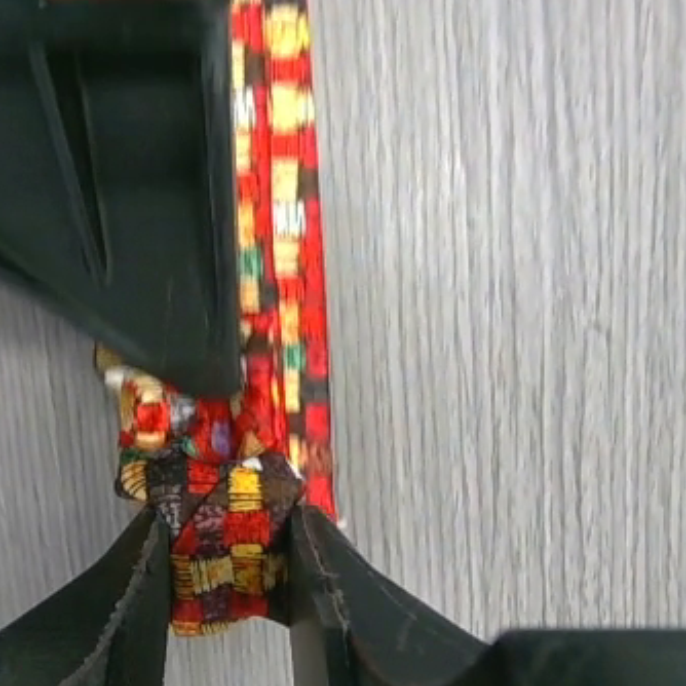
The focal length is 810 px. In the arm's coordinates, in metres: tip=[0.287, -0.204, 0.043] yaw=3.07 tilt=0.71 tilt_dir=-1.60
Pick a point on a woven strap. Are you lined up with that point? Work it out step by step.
Woven strap: pixel (222, 467)
Going straight down, the gripper lands at: (236, 518)
Gap right in the picture ≈ -0.003 m
Gap up in the picture ≈ 0.008 m
Picture right, in the arm's axes = (cos(yaw), sin(yaw)) = (cos(3.07), sin(3.07)) = (-0.997, 0.072)
Picture up, in the arm's axes = (-sin(yaw), cos(yaw)) = (-0.072, -0.997)
Move = gap right · picture right + gap up · picture up = -0.003 · (-0.997, 0.072) + 0.008 · (-0.072, -0.997) = (0.002, -0.008) m
Goal = tip + move = (0.287, -0.204) + (0.002, -0.008) = (0.289, -0.212) m
Distance to move = √(0.002² + (-0.008)²) = 0.008 m
Lined up (within 0.02 m)? 0.008 < 0.02, so yes
